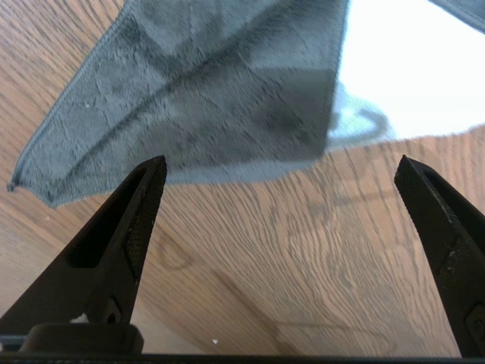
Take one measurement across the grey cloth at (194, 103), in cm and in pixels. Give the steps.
Actual size ≈ 15.8 cm
Edges: (55, 103), (331, 103)
Size in pixels = 331 - 55 = 276 px
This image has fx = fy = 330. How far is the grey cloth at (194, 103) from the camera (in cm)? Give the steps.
Depth = focal length · actual size / size in pixels = 330 · 15.8 / 276 = 18.9 cm
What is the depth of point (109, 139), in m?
0.20
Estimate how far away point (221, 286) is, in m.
0.32
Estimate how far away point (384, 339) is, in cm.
41.3
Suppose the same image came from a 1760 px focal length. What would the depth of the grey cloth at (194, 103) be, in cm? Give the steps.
Depth = focal length · actual size / size in pixels = 1760 · 15.8 / 276 = 100.8 cm
